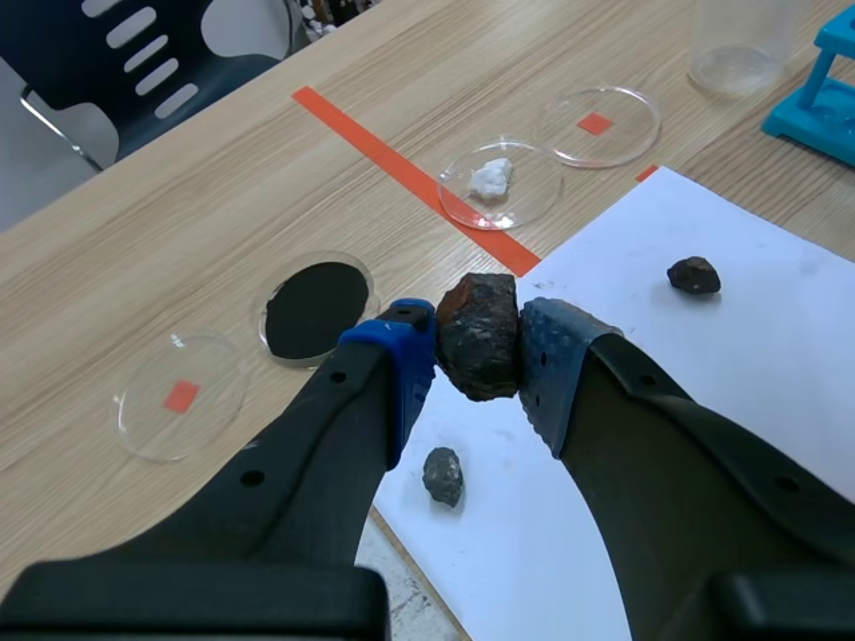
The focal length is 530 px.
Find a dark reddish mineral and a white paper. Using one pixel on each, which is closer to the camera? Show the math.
Dark reddish mineral: pixel (480, 334), depth ≈ 14.0 cm
White paper: pixel (763, 347), depth ≈ 28.8 cm
Depths: 14.0 < 28.8
Closer: dark reddish mineral
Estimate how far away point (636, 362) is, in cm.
10.5
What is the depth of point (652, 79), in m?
0.425
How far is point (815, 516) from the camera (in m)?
0.067
